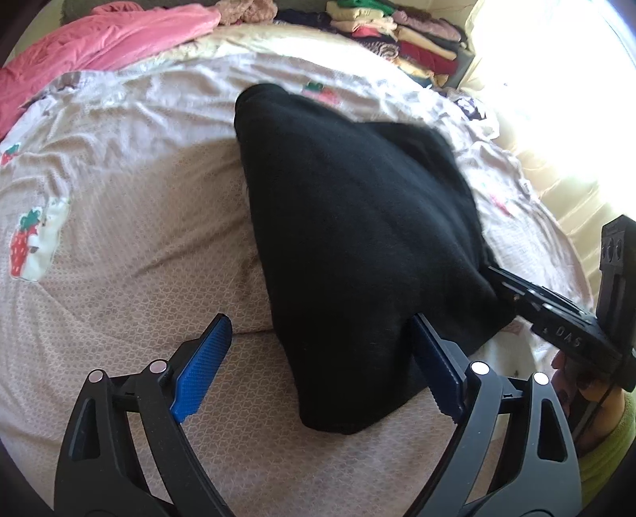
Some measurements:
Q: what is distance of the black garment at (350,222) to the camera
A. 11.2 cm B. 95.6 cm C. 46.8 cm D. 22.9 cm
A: A. 11.2 cm
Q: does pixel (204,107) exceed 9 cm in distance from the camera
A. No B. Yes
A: B. Yes
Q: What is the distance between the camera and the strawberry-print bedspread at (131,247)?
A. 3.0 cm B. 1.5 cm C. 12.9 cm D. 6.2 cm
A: C. 12.9 cm
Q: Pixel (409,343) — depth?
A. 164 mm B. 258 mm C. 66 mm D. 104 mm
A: D. 104 mm
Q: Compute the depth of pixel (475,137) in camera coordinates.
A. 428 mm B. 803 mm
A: A. 428 mm
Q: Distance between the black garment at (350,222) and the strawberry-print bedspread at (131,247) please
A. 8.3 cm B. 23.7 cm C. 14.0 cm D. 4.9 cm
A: C. 14.0 cm
